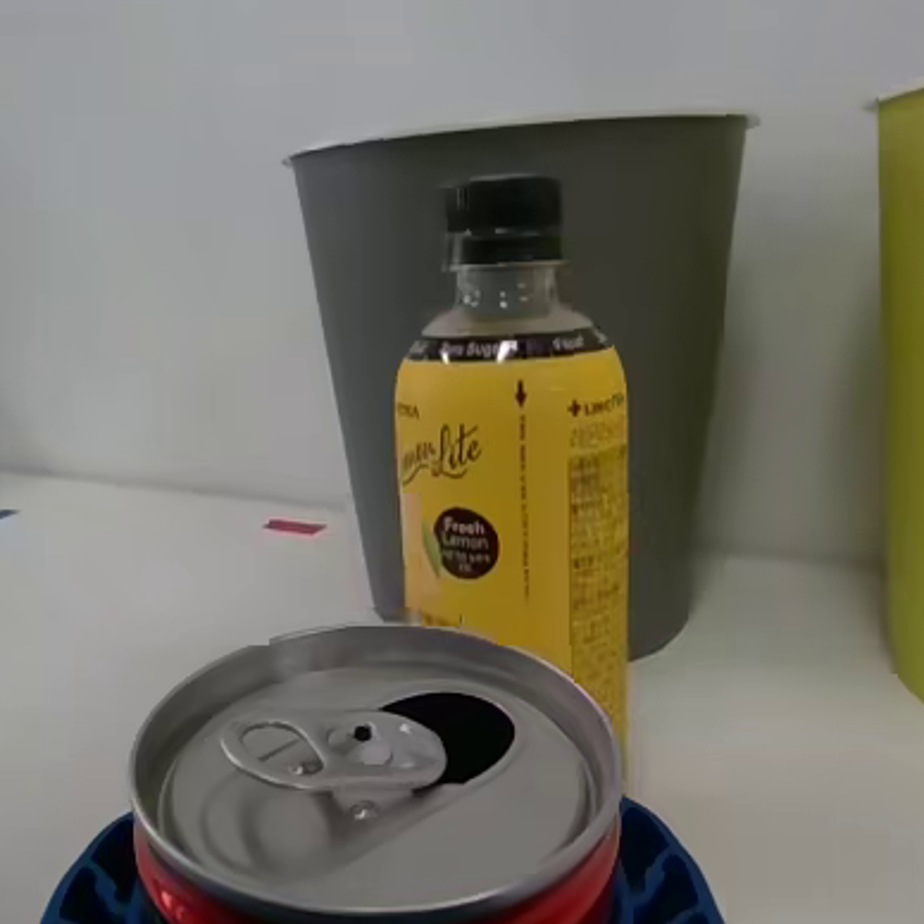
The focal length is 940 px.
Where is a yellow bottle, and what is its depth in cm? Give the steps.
Pixel: (508, 432)
Edge pixels: (398, 457), (625, 457)
Apparent span = 625 - 398 = 227 px
Actual span: about 6.0 cm
Depth = focal length * actual span / apparent span = 940 * 6.0 / 227 = 24.8 cm
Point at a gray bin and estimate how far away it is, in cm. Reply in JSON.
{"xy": [646, 225], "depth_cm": 34.2}
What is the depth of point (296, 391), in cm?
65.8
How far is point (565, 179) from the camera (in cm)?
32.8
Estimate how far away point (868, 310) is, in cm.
46.4
